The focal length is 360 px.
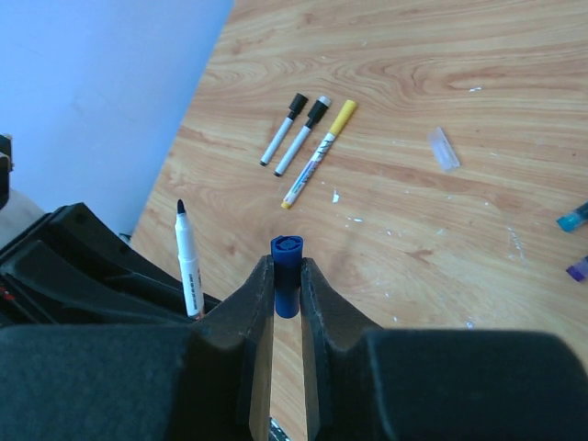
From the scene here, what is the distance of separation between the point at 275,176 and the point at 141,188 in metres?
0.438

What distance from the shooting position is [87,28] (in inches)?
25.15

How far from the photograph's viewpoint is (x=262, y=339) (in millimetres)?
79

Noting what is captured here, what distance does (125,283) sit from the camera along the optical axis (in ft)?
0.732

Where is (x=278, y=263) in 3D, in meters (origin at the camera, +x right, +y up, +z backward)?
(-0.005, -0.017, -0.135)

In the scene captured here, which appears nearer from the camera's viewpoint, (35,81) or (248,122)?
(248,122)

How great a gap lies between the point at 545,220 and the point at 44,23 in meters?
0.770

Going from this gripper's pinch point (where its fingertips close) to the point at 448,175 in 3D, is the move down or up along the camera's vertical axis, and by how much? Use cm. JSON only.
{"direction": "up", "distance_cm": 5.6}

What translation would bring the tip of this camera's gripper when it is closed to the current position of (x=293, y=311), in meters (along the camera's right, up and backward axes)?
(0.007, -0.021, -0.004)

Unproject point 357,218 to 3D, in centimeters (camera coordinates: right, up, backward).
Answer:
(6.5, 0.0, -34.9)

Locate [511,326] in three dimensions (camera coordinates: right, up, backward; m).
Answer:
(0.146, -0.072, -0.234)

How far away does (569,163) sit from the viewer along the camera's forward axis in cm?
23.9

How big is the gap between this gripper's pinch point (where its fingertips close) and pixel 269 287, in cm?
3.8

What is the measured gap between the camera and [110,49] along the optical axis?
66.9 cm

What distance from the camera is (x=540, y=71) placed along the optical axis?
27.0cm

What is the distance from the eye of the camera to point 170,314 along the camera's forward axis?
211 mm

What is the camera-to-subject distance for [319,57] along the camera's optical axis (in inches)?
18.54

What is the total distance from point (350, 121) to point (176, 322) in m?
0.284

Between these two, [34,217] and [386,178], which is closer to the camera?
[34,217]

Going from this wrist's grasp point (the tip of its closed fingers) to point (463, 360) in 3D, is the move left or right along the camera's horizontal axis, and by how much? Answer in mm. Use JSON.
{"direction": "right", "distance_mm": 22}

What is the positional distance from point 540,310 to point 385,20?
34.1 centimetres

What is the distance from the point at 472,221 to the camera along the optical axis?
272mm

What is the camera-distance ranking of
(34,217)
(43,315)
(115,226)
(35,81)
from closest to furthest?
1. (43,315)
2. (34,217)
3. (35,81)
4. (115,226)

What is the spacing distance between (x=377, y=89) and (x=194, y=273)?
0.292 metres

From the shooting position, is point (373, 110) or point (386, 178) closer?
point (386, 178)

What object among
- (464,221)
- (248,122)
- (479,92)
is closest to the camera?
(464,221)

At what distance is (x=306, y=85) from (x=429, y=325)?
0.338 metres
